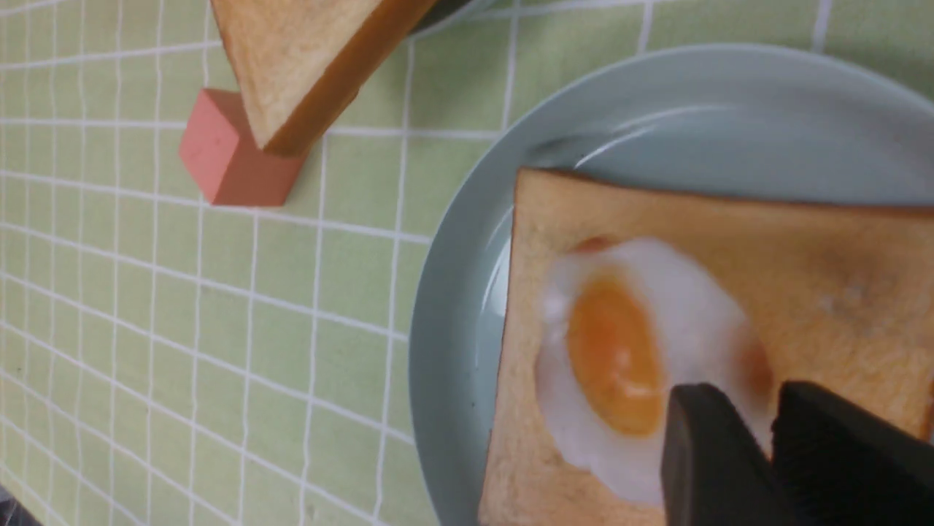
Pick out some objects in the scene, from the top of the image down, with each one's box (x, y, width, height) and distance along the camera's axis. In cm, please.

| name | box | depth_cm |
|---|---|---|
| toasted bread slice | [212, 0, 224, 156] | 21.1 |
| light blue plate | [409, 45, 525, 481] | 17.5 |
| pink cube | [179, 88, 128, 119] | 27.6 |
| toasted bread slice | [479, 169, 455, 357] | 15.2 |

